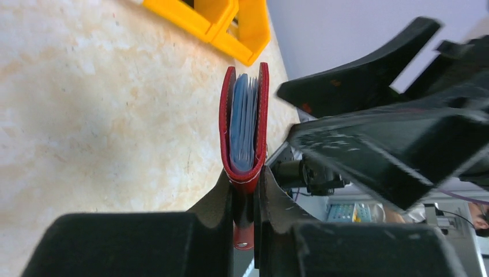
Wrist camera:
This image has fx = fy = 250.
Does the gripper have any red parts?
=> Yes, the gripper's fingers have red edges.
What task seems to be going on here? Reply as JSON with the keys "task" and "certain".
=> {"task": "moving the gripper over a tabletop, possibly to pick up or place an item", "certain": false}
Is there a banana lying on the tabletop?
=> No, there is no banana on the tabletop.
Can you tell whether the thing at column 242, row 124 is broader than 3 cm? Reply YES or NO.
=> NO
